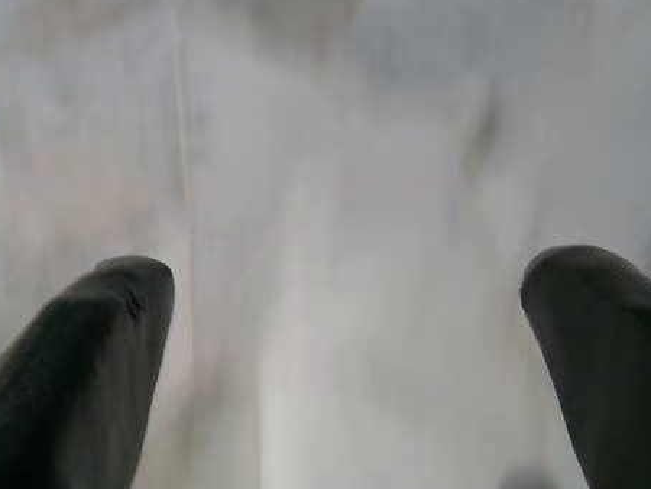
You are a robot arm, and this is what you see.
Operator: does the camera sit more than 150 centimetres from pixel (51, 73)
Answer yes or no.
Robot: no
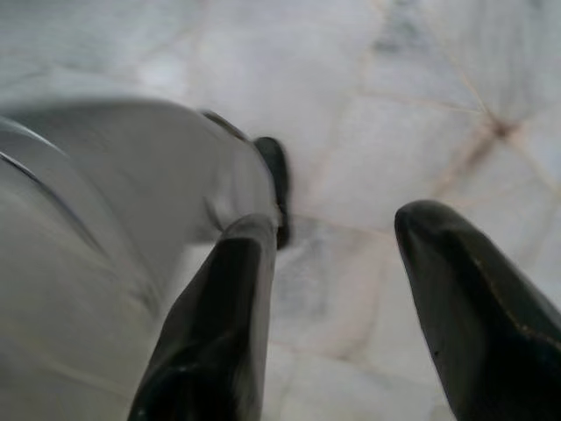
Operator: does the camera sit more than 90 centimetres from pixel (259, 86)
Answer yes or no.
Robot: no
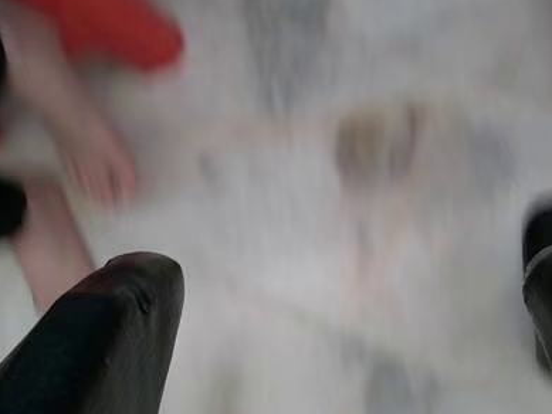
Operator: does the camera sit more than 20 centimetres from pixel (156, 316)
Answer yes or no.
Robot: no
